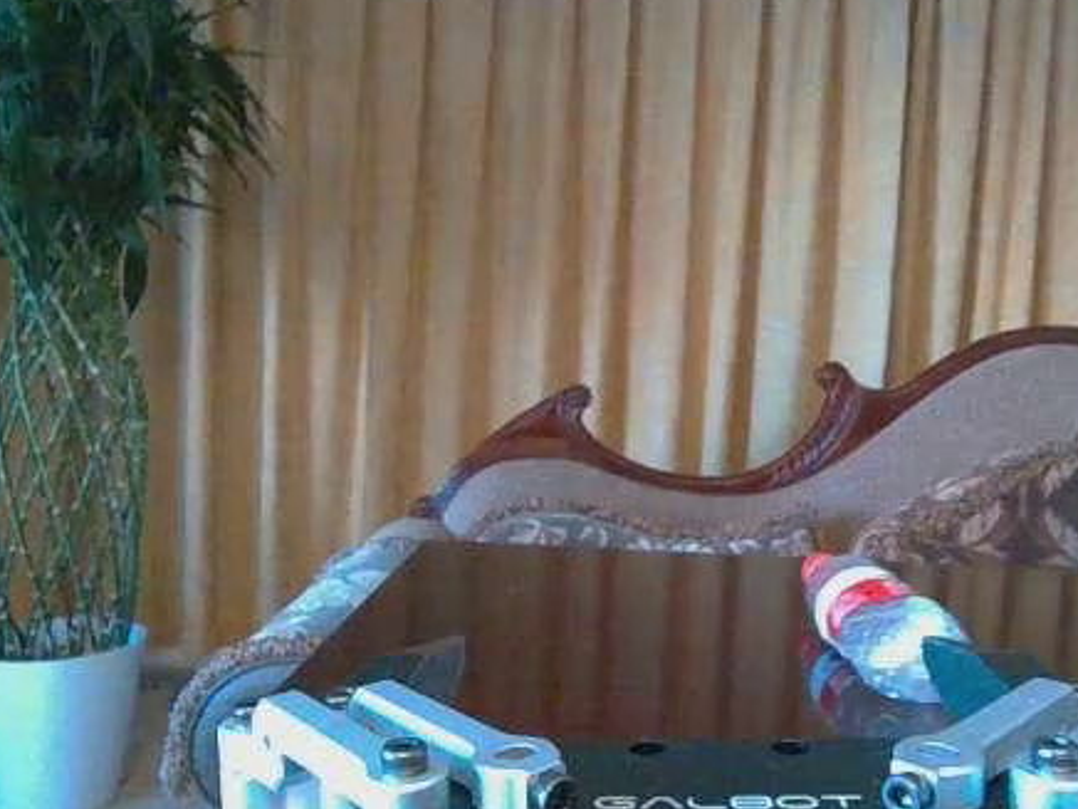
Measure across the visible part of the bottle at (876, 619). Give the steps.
Actual span ≈ 6.5 cm
Endpoints: (849, 660), (902, 582)
Apparent span = √((902 - 849)² + (660 - 582)²) = 94 px
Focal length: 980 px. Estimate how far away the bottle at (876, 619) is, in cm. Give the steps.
Depth = focal length · actual span / apparent span = 980 · 6.5 / 94 = 67.8 cm
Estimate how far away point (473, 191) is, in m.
2.58
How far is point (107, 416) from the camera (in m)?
1.96
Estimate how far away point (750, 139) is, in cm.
259.6
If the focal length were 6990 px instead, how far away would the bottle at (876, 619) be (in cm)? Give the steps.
Depth = focal length · actual span / apparent span = 6990 · 6.5 / 94 = 483.4 cm
